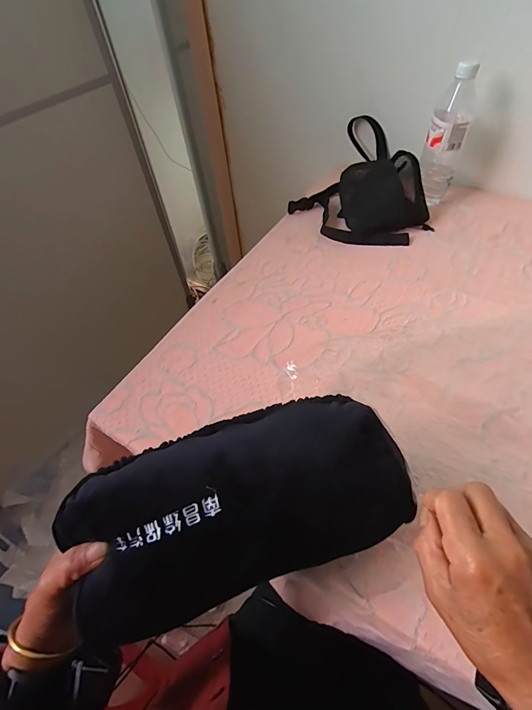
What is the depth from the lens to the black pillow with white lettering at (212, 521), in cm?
29.6
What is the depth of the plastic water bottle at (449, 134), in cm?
65.3
